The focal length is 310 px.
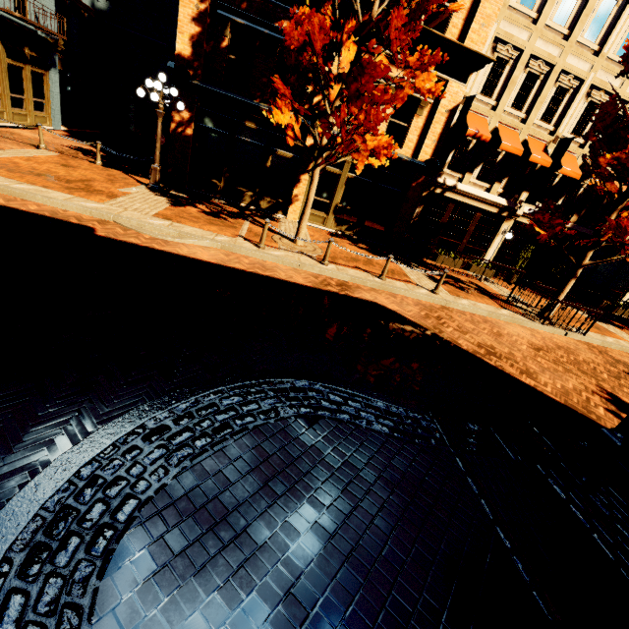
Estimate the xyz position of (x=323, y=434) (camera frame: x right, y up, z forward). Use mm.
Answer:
(116, -1494, 3902)

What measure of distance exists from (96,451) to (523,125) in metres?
18.6

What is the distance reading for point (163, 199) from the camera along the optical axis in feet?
36.2

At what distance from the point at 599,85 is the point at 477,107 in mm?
5416

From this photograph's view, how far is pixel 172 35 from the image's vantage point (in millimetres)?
19625

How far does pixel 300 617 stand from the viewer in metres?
2.22

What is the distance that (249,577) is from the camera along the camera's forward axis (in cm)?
239

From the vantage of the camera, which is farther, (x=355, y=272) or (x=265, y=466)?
(x=355, y=272)

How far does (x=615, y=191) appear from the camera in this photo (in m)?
9.98

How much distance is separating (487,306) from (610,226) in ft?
13.3

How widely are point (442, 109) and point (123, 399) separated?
604 inches

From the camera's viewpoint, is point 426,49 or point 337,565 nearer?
point 337,565

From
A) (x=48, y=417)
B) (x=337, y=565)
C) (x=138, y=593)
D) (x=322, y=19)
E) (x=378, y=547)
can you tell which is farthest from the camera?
(x=322, y=19)

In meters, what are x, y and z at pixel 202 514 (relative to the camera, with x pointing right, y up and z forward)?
(-0.96, -1.73, 2.71)

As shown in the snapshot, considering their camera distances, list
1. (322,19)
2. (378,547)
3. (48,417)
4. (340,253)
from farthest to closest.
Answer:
(340,253), (322,19), (48,417), (378,547)

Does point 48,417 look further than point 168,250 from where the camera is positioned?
No

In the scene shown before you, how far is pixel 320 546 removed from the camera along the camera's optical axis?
2.69 m

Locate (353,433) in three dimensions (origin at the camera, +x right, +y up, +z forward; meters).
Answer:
(0.50, -1.53, 4.02)

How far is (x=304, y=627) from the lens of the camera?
2191 mm

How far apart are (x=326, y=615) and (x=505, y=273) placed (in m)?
19.2

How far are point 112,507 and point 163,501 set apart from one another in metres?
0.38

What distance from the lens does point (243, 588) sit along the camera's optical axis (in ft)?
7.60

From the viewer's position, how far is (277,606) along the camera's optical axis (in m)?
2.26
